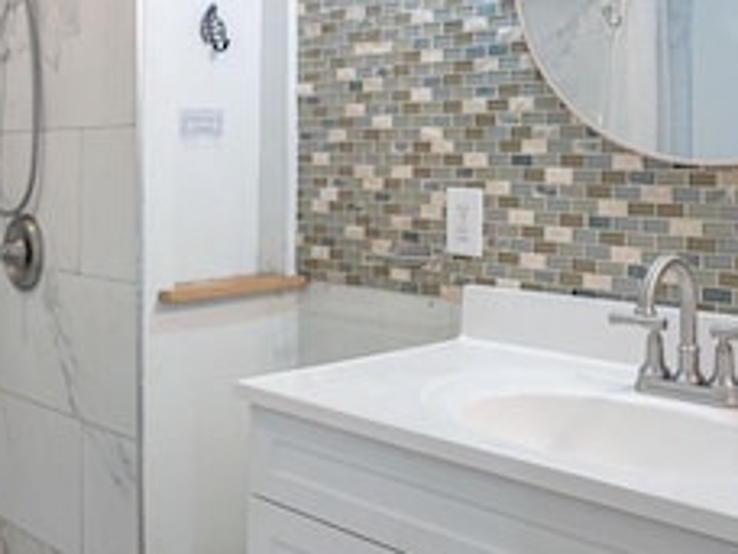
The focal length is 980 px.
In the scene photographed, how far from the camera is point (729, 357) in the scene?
1419 mm

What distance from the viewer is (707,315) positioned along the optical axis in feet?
4.97

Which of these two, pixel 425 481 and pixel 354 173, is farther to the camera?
pixel 354 173

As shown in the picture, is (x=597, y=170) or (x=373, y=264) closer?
(x=597, y=170)

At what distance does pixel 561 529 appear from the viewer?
114cm

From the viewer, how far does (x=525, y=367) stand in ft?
5.38

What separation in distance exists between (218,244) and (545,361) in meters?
0.71

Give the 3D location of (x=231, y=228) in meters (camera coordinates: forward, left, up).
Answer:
(2.04, 0.29, 0.11)

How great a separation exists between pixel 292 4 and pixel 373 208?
1.57 feet

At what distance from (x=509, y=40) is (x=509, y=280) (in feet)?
1.37

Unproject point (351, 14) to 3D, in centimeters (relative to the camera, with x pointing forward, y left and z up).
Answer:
(195, 4, 54)

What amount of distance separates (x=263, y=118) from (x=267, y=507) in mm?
909

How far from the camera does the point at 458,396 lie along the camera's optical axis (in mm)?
1458

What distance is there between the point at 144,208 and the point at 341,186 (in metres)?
0.42

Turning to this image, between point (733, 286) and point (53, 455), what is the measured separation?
1402 mm

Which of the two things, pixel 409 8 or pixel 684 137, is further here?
pixel 409 8

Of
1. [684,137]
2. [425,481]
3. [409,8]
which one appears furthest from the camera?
[409,8]

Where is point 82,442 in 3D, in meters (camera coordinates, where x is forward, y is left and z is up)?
(2.03, 0.59, -0.33)

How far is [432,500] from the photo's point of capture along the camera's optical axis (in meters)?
1.26

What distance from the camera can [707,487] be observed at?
1.06 metres

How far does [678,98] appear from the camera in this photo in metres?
1.52

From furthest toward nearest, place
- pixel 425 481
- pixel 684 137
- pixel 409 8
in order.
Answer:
pixel 409 8
pixel 684 137
pixel 425 481

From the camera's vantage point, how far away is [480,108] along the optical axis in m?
1.77
